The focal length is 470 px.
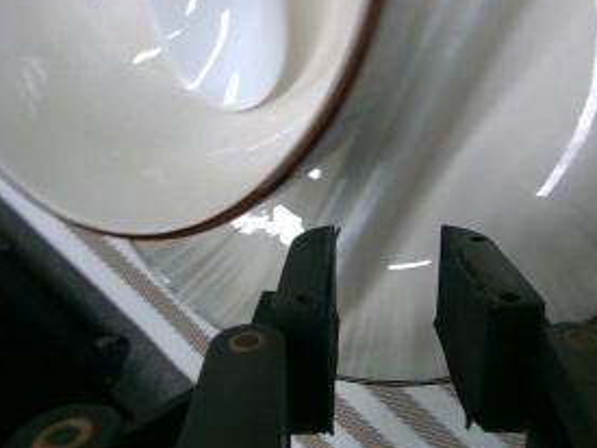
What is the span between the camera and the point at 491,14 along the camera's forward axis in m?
0.119

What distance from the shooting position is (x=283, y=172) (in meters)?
0.081

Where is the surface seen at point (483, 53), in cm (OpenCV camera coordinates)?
(5.0, -4.6, 12.3)

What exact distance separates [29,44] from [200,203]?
7.1 cm

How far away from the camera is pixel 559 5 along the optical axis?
112 mm

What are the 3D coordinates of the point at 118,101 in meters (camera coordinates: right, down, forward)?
(-0.050, -0.034, 0.140)

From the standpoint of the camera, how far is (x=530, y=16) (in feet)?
0.379

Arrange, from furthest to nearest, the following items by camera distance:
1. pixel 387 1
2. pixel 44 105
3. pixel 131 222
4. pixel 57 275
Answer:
pixel 57 275
pixel 44 105
pixel 131 222
pixel 387 1

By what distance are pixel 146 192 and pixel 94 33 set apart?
5.8 cm

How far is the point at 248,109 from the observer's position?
0.461 feet

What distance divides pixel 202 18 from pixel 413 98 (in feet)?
0.205

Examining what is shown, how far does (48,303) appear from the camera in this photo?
1390 mm

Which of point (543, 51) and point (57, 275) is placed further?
point (57, 275)

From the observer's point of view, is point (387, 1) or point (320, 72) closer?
point (387, 1)

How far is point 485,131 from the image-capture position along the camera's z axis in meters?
0.128

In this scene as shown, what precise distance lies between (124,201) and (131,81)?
0.047 metres

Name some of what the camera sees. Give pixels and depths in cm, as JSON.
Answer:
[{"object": "white bowl", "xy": [113, 116], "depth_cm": 13.7}]

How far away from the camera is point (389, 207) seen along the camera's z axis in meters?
0.148
